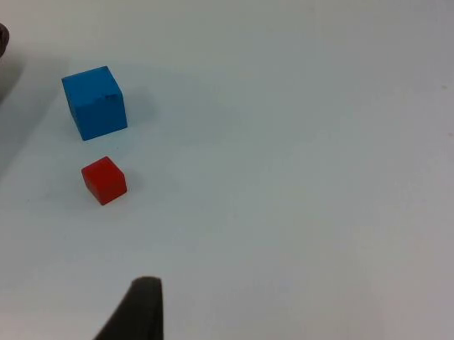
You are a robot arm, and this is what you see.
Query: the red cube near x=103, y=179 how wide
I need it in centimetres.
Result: 3.5 centimeters
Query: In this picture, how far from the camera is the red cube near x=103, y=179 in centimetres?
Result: 46.4 centimeters
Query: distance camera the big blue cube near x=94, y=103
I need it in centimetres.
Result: 49.8 centimeters
